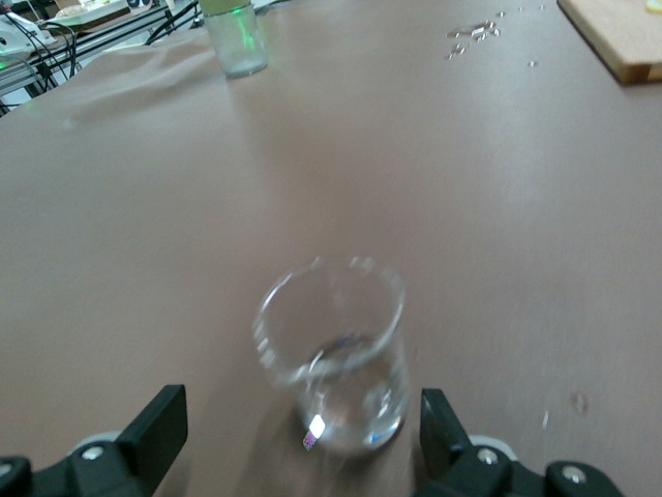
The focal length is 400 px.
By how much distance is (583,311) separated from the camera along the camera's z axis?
6.91 inches

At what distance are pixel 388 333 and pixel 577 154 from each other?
7.65 inches

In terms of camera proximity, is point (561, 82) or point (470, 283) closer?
point (470, 283)

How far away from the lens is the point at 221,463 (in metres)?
0.156

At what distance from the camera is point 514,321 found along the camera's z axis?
0.179 m

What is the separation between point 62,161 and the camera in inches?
18.11

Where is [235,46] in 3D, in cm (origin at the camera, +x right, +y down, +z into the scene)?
(-14.1, -29.1, 56.8)

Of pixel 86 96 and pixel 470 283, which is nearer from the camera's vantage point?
pixel 470 283

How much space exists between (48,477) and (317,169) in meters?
0.261

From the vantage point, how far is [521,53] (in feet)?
1.429

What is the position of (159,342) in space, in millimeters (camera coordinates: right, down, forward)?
(-92, 49, 212)

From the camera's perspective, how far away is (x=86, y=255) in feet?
0.963

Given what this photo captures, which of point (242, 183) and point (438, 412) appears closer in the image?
point (438, 412)

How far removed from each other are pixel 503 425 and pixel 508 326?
46 mm

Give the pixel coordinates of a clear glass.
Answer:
(337,352)

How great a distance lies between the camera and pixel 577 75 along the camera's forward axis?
36.5cm

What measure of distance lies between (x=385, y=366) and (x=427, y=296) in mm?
48

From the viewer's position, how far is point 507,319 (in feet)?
0.593
